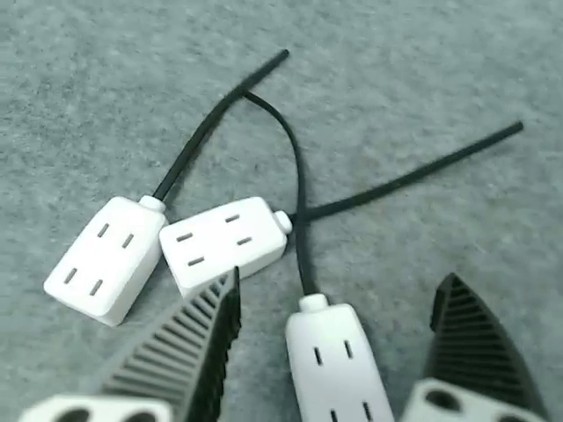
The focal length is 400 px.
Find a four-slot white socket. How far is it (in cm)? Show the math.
Location: (239, 233)
Endpoints: (168, 265), (289, 220)
Apparent span = sqrt((289 - 168)^2 + (265 - 220)^2) = 129 px
Actual span ≈ 5.7 cm
Depth = focal length * actual span / apparent span = 400 * 5.7 / 129 = 17.7 cm
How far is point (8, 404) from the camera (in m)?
0.15
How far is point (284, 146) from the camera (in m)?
0.21
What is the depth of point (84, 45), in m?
0.24
